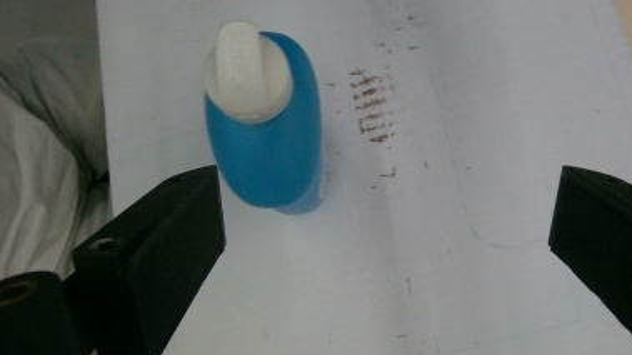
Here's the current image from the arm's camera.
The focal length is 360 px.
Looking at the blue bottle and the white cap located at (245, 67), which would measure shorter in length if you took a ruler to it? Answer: the white cap
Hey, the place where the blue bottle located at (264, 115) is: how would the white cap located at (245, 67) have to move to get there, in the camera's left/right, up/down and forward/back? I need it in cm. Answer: 0.4 centimeters right, 1.6 centimeters down, 1.2 centimeters forward
